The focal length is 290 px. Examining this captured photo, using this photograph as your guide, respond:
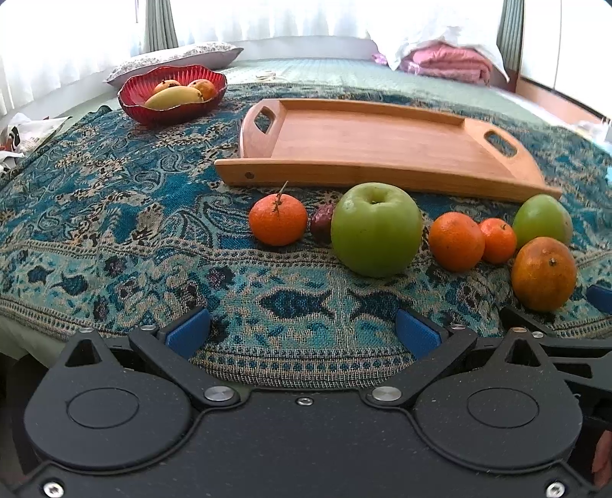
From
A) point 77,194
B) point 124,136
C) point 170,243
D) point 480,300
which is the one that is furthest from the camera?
point 124,136

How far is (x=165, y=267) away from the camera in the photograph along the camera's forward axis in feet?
0.543

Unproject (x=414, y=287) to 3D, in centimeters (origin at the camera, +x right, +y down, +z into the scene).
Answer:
(6.7, 2.8, 16.4)

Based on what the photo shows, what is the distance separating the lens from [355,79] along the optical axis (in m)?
0.826

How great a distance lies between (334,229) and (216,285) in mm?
78

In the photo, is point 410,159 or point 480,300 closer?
point 480,300

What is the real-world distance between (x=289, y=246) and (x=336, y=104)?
332 mm

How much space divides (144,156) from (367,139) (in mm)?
294

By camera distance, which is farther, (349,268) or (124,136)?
(124,136)

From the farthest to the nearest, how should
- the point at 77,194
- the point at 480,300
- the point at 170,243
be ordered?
the point at 77,194
the point at 170,243
the point at 480,300

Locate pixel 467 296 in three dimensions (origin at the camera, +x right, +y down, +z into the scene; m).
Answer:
(0.103, 0.035, 0.158)

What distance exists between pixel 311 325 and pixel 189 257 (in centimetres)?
9.0

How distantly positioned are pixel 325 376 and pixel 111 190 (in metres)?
0.287

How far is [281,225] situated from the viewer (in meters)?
0.181

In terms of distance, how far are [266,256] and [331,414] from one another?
0.448ft

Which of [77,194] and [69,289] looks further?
[77,194]

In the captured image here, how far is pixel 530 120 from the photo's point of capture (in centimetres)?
64.5

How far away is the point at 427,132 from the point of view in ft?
1.214

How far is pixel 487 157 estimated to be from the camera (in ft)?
1.055

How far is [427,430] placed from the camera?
0.148 ft

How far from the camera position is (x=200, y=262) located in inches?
6.99

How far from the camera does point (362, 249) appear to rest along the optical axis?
15.6cm

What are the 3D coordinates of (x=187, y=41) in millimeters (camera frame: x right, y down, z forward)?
(-743, -1267, 1379)
